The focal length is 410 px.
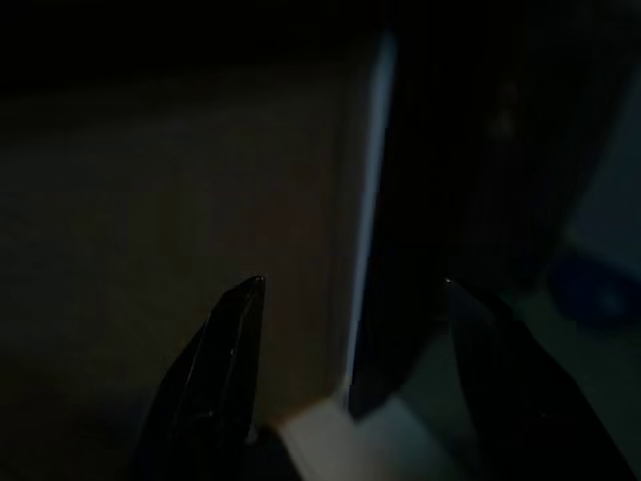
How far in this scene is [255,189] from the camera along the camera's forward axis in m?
0.516

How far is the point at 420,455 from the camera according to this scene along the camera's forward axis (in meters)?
0.873

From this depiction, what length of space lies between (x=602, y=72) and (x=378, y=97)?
2.173 ft

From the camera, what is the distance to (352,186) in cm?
60.1

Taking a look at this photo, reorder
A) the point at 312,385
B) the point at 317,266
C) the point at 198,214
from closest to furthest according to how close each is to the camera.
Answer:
the point at 198,214 → the point at 317,266 → the point at 312,385

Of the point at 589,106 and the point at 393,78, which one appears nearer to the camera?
the point at 393,78

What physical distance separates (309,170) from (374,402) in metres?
0.608

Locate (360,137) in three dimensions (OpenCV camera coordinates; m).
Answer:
(0.051, -0.131, 0.558)

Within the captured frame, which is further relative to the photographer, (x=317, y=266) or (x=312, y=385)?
(x=312, y=385)

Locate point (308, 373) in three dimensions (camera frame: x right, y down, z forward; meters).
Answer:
(-0.028, 0.284, 0.818)

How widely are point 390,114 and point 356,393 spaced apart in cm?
61.6

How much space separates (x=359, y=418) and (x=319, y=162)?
0.642 meters

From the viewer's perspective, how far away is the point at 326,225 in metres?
0.623

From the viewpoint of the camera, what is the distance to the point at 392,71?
51.0 cm

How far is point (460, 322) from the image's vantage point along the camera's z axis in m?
0.103

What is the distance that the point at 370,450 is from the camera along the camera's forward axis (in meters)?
0.880

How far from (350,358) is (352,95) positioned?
0.554 metres

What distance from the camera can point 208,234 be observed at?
0.510m

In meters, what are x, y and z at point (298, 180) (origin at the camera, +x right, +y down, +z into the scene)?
(-0.032, -0.070, 0.549)

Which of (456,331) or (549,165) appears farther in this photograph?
(549,165)

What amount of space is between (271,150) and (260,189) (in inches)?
2.07

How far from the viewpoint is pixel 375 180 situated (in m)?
0.598

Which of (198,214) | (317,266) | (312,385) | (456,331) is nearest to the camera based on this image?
(456,331)
